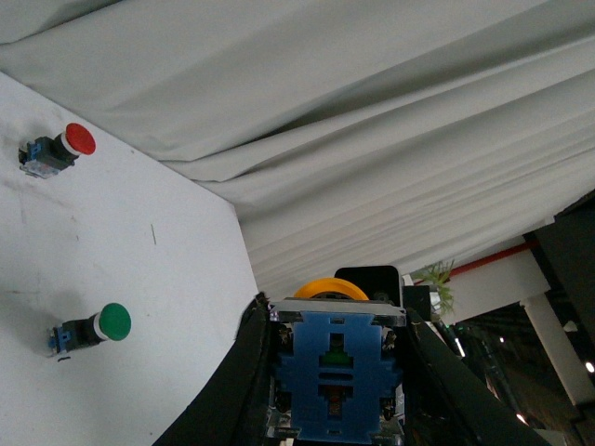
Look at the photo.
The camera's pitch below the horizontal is 11 degrees.
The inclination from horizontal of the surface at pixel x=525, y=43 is 90 degrees.
